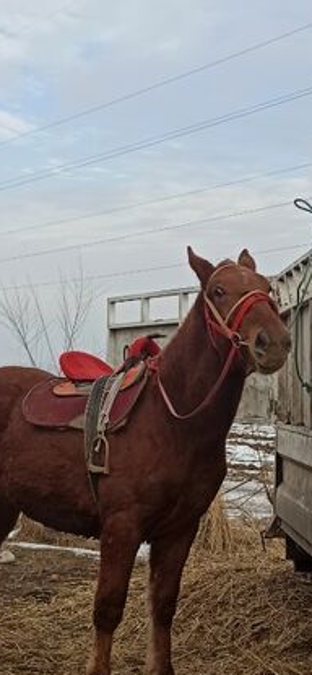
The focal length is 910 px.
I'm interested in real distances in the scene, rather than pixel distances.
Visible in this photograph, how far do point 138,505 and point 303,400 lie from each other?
1.26 meters

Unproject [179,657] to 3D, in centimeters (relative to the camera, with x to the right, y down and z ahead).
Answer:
(14, 190, 530)

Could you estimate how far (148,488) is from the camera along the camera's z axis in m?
4.26

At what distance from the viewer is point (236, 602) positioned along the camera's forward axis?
578 cm

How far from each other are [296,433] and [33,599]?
276cm

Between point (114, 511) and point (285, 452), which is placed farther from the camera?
point (285, 452)

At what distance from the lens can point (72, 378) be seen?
16.7ft

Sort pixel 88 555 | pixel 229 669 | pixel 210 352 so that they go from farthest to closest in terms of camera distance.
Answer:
pixel 88 555
pixel 229 669
pixel 210 352

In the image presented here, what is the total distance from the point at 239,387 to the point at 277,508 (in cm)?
176

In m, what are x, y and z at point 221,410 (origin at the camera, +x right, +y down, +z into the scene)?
(0.30, 0.34, 4.24)

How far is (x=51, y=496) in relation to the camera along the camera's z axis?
15.6 ft

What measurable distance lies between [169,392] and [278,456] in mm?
1708

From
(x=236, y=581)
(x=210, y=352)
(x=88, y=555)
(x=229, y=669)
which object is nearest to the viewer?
(x=210, y=352)

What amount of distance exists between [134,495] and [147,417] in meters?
0.39

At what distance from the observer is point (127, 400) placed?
4.49 meters

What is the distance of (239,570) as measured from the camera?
6368 millimetres

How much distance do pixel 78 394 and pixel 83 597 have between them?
241 cm

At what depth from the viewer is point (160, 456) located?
4.27 metres

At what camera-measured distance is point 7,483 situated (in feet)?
16.3

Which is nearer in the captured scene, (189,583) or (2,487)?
(2,487)

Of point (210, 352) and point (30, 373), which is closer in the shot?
point (210, 352)

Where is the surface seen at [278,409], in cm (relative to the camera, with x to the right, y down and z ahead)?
(80, 47, 599)

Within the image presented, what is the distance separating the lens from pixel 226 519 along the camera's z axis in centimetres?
854
